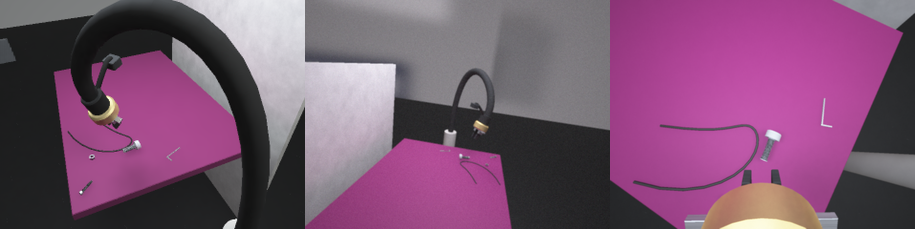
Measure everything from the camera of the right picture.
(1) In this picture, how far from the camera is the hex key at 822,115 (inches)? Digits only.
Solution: 12.4
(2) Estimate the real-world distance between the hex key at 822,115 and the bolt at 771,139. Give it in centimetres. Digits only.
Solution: 12.6
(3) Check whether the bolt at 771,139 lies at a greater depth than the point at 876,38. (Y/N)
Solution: N.
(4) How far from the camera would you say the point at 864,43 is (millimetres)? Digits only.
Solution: 361
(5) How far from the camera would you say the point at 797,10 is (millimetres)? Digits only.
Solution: 380
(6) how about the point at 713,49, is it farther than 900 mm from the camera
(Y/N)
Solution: N.
